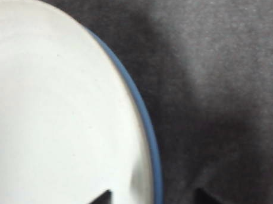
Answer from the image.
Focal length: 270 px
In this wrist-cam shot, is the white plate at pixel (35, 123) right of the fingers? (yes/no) no
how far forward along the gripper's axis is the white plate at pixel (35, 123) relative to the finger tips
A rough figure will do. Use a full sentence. The forward distance from the fingertips along the gripper's pointing direction to the white plate at pixel (35, 123) is 5 cm.
